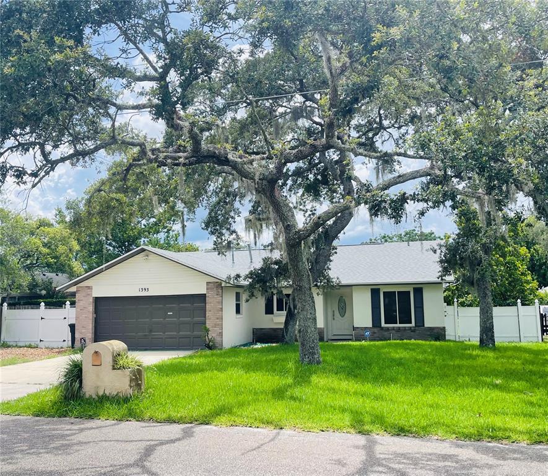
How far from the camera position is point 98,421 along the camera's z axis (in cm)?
728

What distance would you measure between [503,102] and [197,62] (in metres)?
6.89

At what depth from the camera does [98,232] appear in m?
15.8

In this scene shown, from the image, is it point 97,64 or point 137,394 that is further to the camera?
point 97,64

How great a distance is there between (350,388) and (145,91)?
8.57 m

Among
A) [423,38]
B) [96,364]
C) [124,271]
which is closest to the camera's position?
[96,364]

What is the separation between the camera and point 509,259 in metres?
19.6

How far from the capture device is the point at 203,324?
18125 millimetres

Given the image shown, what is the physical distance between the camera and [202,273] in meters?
18.0

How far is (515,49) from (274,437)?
399 inches

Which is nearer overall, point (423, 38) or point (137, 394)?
point (137, 394)

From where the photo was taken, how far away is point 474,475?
4898mm

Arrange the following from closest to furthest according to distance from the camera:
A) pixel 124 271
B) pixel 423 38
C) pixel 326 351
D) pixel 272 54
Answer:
pixel 423 38
pixel 272 54
pixel 326 351
pixel 124 271

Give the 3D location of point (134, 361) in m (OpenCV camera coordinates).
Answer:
(-2.47, 2.17, 8.65)

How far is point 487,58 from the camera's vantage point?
390 inches

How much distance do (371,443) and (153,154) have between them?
28.6 feet

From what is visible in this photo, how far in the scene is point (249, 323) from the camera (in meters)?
20.7

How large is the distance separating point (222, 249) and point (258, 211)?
207 cm

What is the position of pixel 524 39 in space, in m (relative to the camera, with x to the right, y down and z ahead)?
(5.62, -4.43, 10.96)

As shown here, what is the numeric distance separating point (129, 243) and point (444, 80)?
1185 inches

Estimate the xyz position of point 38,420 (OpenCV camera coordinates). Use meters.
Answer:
(-3.60, 2.78, 7.47)

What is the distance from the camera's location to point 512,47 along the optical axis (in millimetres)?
11031

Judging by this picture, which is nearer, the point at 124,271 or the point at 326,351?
the point at 326,351
